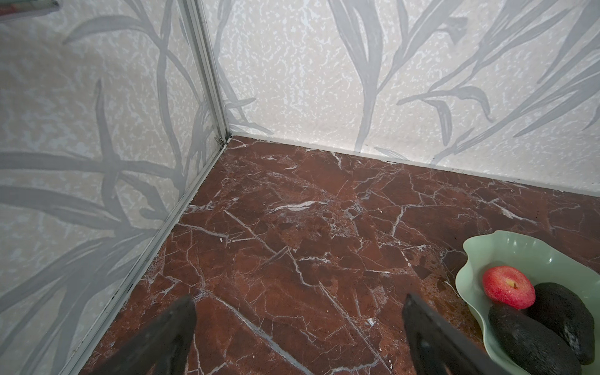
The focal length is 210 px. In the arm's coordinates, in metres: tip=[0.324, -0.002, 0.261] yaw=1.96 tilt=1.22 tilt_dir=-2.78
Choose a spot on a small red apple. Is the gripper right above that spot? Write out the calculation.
Small red apple: pixel (508, 287)
Going straight down, the gripper lands at: (286, 368)
Error right in the image ≈ 0.321 m
Error up in the image ≈ 0.078 m
Image right, in the arm's axes = (cos(yaw), sin(yaw)) = (cos(1.96), sin(1.96)) = (-0.379, 0.925)
Image up, in the arm's axes = (-sin(yaw), cos(yaw)) = (-0.925, -0.379)
Move = error right × image right + error up × image up = 0.321 × (-0.379, 0.925) + 0.078 × (-0.925, -0.379) = (-0.194, 0.267) m
New position = tip + move = (0.324, -0.002) + (-0.194, 0.267) = (0.130, 0.265) m
Distance to move = √((-0.194)² + 0.267²) = 0.330 m
Lined up (within 0.02 m)? 0.330 ≥ 0.02, so no
